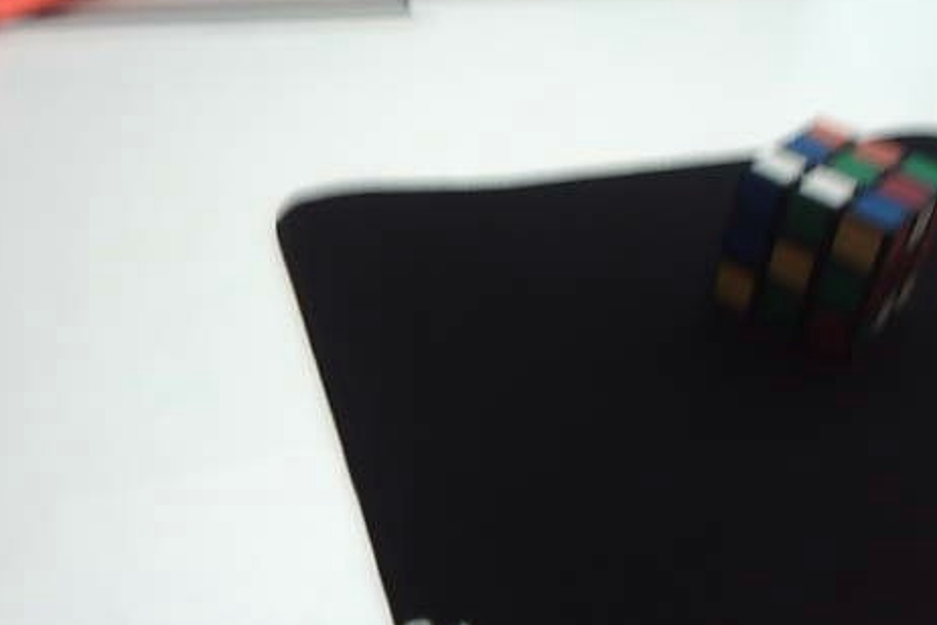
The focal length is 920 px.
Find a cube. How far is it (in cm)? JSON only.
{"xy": [838, 214], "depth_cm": 30.8}
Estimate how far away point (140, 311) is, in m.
0.32
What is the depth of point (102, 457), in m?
0.27
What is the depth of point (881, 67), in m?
0.57
